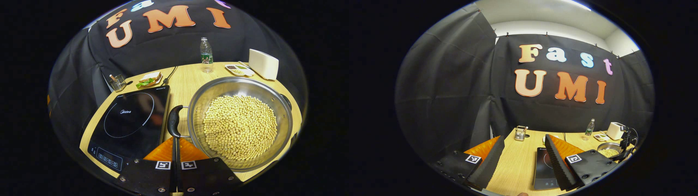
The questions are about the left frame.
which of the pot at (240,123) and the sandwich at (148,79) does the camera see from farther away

The sandwich

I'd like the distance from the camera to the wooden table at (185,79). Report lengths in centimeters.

Around 40.2 cm

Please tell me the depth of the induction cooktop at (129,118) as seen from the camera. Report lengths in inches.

Around 7.8 in

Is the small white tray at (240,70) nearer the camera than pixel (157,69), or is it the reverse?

The small white tray at (240,70)

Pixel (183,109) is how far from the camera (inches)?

Around 9.9 in

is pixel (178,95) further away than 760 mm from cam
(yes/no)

No

